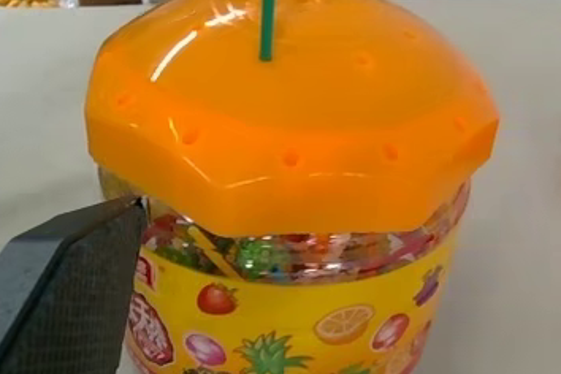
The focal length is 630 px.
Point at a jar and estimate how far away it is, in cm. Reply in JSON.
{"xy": [281, 322], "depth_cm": 19.9}
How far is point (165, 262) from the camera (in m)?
0.19
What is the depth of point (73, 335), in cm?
7.2
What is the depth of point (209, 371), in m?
0.22
